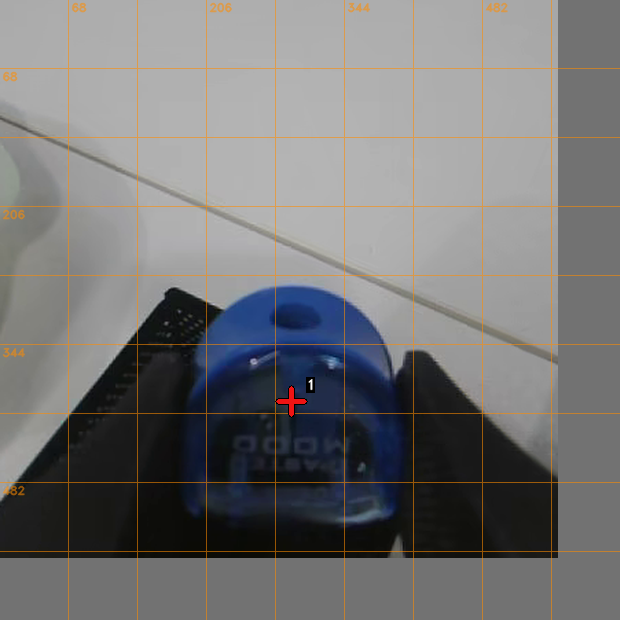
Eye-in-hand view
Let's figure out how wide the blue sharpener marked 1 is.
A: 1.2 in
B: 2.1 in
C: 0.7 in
A
